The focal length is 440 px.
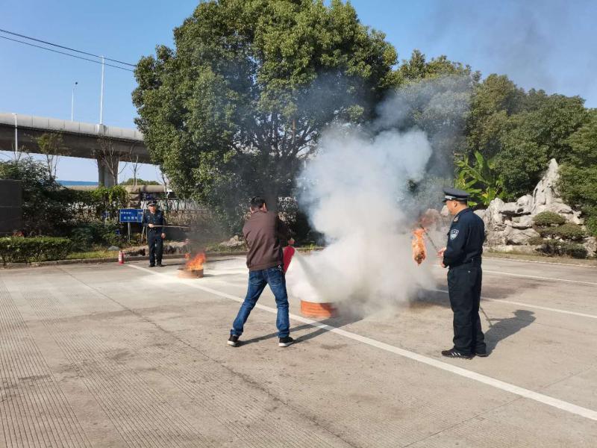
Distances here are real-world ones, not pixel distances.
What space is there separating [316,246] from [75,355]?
13004 mm

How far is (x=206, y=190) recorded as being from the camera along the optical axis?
52.4ft

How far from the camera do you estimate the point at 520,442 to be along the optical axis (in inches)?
118

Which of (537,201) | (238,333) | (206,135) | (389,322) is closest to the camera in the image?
(238,333)

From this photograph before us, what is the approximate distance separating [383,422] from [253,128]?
13.7 meters

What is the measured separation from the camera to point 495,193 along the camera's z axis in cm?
2177

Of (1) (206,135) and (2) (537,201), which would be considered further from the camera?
(2) (537,201)

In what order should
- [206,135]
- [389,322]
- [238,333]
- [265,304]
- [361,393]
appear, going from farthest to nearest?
[206,135], [265,304], [389,322], [238,333], [361,393]

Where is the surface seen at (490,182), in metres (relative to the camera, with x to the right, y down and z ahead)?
(9.78, -2.11, 22.34)

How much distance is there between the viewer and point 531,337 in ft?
18.4

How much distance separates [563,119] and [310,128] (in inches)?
437

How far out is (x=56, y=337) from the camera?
5.30 metres

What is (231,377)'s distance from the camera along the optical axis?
13.5ft

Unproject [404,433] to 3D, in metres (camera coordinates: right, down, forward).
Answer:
(0.75, 1.49, 3.12)

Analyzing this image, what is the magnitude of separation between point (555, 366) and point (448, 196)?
2094 millimetres

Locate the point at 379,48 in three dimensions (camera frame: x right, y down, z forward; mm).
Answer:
(2917, -6332, 15812)

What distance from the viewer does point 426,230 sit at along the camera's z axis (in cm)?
729

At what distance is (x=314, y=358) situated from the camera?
466 cm

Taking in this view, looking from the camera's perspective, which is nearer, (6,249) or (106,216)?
(6,249)

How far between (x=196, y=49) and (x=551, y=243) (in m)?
14.6

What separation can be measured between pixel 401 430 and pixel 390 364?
4.50ft

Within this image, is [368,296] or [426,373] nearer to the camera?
[426,373]

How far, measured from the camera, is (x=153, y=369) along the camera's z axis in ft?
14.1
